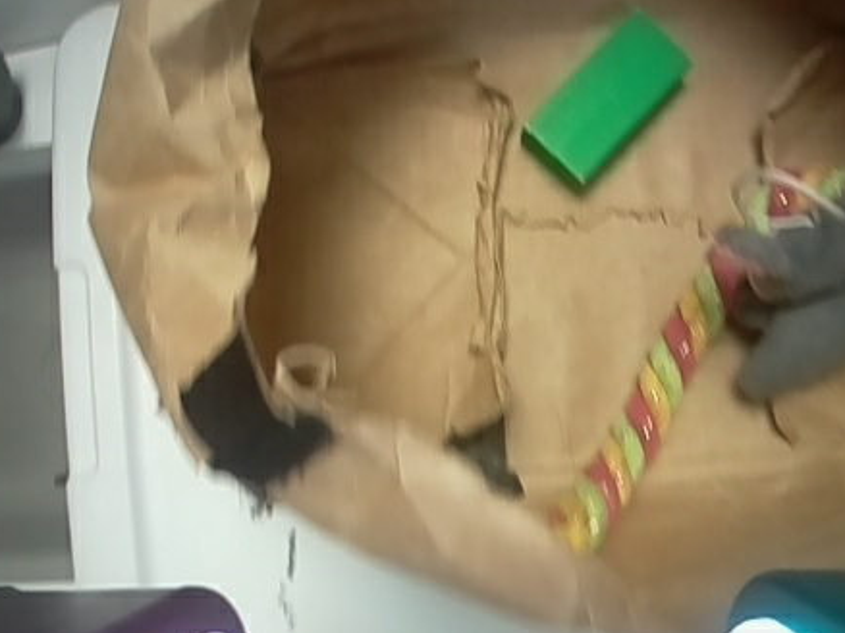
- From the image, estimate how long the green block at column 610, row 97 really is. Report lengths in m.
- ~0.064m.
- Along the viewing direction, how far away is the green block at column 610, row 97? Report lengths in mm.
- ~224mm.
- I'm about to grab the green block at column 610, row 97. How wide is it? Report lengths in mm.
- ~30mm.
